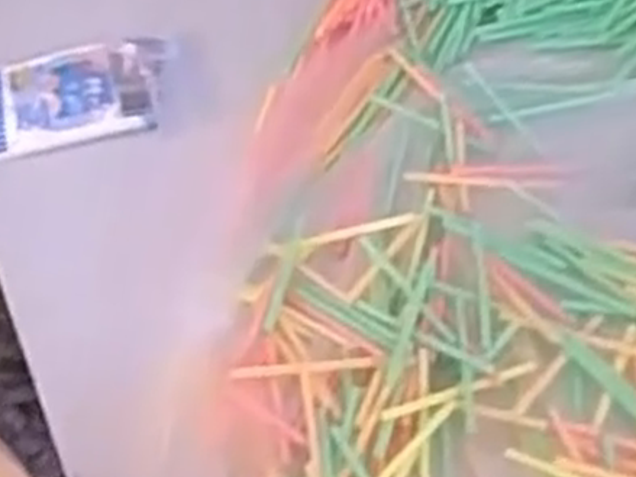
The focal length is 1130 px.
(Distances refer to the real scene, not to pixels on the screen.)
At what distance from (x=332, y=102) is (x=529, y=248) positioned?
128 millimetres

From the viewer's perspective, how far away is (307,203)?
1.650 ft

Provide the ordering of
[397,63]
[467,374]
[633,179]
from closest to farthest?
[467,374]
[633,179]
[397,63]

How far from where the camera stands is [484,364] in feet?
1.412

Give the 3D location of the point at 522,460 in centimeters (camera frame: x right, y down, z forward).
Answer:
(7.0, 7.6, 39.8)

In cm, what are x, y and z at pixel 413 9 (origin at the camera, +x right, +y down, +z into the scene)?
(4.8, -11.6, 57.2)

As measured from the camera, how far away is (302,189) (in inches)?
20.26

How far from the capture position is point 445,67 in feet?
1.786

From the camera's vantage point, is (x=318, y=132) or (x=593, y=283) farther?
(x=318, y=132)

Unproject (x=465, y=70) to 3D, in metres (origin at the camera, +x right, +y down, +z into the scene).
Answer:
(0.070, -0.080, 0.542)

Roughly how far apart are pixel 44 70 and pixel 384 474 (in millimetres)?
272

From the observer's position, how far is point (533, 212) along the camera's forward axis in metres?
0.488

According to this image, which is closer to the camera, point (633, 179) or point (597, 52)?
point (633, 179)

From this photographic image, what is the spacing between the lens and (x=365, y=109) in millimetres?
529

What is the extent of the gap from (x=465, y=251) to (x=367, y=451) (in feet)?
0.332

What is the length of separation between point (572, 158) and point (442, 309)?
11.1cm

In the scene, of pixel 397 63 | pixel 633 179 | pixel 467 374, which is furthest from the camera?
pixel 397 63

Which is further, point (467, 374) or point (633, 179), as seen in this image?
point (633, 179)

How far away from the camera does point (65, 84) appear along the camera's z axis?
0.540m

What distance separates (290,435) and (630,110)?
23.2 centimetres

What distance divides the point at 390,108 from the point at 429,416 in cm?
16.7

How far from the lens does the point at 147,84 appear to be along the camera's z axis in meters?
0.546

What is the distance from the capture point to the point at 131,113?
1.743ft
